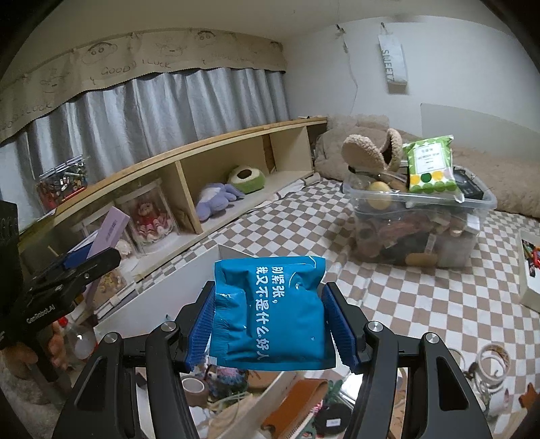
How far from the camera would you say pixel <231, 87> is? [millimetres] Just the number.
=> 909
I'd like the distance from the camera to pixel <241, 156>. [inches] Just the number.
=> 39.9
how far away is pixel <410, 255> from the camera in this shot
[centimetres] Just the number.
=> 42.1
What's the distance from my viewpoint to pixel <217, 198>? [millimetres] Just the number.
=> 734
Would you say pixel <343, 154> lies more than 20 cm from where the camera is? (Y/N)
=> Y
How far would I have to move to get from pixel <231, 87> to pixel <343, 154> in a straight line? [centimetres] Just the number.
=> 84.5
